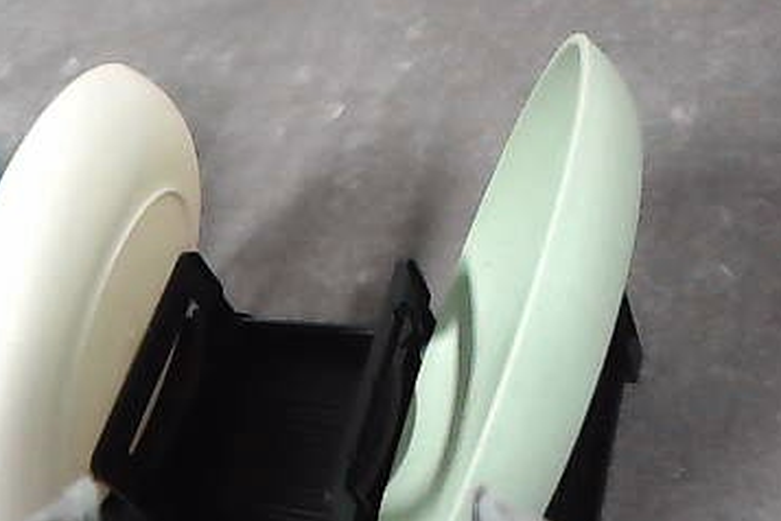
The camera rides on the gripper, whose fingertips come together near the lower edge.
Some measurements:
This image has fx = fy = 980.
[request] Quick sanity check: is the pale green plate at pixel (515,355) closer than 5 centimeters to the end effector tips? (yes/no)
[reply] No.
